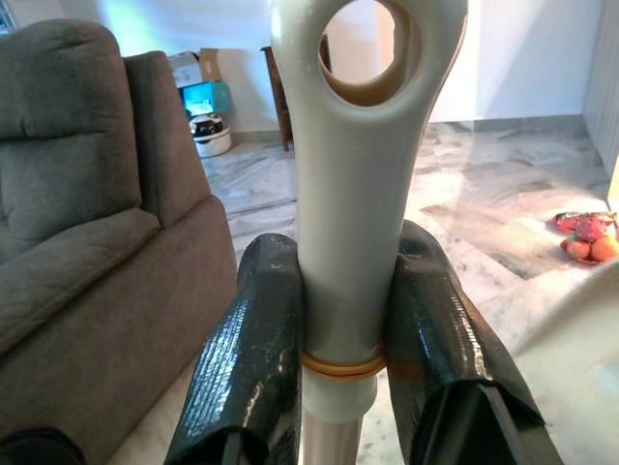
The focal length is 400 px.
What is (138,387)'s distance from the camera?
867 millimetres

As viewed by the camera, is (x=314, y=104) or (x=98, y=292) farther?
(x=98, y=292)

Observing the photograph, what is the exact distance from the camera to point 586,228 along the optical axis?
1.221m

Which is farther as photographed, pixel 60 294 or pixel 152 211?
pixel 152 211

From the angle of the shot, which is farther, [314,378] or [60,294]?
[60,294]

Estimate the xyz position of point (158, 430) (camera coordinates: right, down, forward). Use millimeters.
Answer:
(-382, 495, 977)

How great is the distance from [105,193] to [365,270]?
87.0 centimetres

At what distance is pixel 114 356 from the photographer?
80.1 cm

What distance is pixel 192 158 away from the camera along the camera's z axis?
0.974 m

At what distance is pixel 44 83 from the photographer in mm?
767

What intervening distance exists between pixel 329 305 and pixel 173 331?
95.3cm

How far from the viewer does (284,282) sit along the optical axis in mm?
75

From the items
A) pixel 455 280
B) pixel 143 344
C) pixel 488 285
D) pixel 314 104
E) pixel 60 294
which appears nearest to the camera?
pixel 314 104

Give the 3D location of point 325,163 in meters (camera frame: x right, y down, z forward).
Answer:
(0.002, -0.011, 0.066)

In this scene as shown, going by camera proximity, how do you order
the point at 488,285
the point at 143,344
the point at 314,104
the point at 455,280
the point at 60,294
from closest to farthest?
the point at 314,104 < the point at 455,280 < the point at 60,294 < the point at 143,344 < the point at 488,285

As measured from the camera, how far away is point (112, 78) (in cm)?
80.5

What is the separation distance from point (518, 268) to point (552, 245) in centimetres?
18.4

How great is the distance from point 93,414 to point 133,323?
184 mm

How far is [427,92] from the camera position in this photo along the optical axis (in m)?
0.062

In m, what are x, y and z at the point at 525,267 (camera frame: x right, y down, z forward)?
(0.688, 0.118, 1.265)

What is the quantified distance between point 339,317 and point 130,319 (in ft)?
2.790

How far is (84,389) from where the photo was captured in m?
0.762

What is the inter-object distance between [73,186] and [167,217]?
0.198m
